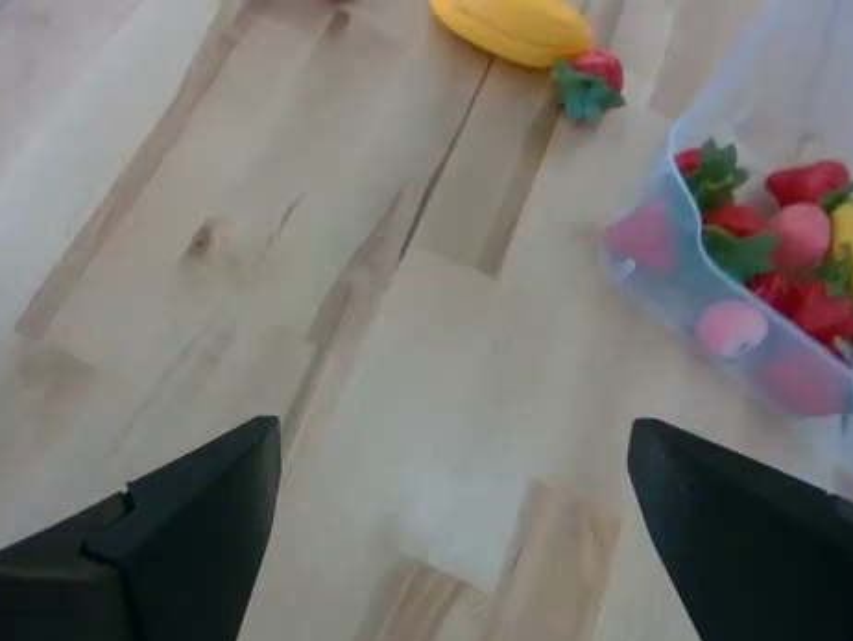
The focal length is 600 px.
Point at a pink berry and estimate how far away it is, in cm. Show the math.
Position in the image: (733, 324)
Endpoints: (696, 329), (767, 329)
Apparent size = 767 - 696 = 71 px
Physical size ≈ 3.0 cm
Depth = focal length · physical size / apparent size = 600 · 3.0 / 71 = 25.4 cm
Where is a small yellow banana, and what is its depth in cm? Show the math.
Position in the image: (532, 30)
Endpoints: (456, 34), (591, 34)
Apparent size = 591 - 456 = 135 px
Physical size ≈ 7.0 cm
Depth = focal length · physical size / apparent size = 600 · 7.0 / 135 = 31.1 cm
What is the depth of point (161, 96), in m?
0.283
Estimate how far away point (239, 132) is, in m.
0.284
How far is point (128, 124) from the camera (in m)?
0.276
